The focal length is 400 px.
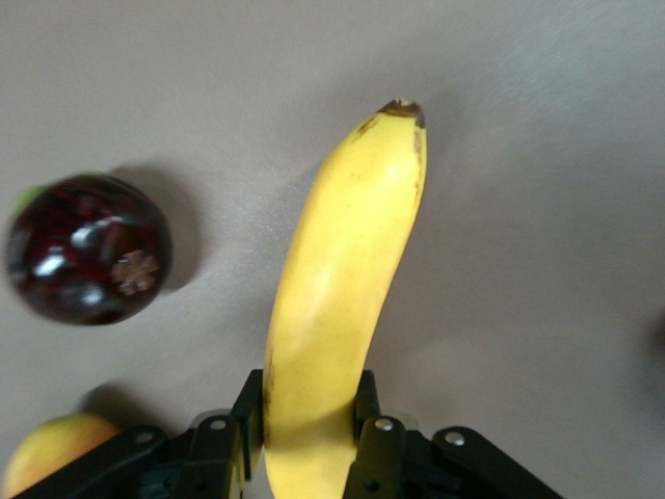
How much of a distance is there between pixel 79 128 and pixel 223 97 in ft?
0.23

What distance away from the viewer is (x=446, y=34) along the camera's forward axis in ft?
0.55

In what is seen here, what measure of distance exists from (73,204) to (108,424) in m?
0.12

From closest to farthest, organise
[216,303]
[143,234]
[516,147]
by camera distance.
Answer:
[143,234] < [516,147] < [216,303]

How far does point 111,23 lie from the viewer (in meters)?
0.17

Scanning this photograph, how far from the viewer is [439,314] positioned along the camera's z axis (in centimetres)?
19.2

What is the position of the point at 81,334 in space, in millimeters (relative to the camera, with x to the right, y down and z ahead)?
(-129, 41, 203)

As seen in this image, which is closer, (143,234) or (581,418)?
(143,234)

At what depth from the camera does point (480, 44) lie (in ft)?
0.55

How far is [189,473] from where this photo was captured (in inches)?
3.49

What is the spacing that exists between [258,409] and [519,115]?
0.16m

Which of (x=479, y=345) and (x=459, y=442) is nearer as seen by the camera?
(x=459, y=442)

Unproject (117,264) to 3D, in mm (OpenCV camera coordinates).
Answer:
(-81, 4, 148)

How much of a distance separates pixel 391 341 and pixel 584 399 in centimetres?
10.0

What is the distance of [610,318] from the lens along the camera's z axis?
188 mm

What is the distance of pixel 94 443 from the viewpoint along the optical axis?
182 millimetres

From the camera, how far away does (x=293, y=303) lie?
0.13 m
